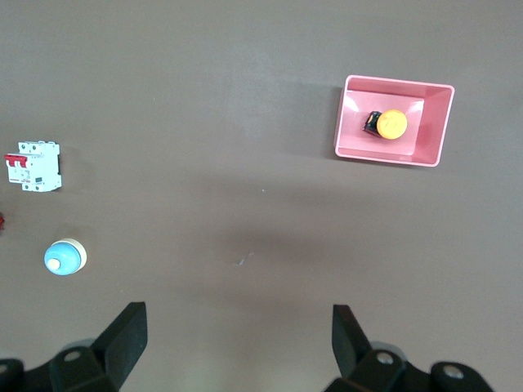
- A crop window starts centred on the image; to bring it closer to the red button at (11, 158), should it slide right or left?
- left
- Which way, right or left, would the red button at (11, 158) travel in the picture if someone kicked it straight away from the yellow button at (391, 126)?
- left
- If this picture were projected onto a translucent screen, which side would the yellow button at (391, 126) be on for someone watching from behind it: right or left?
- left
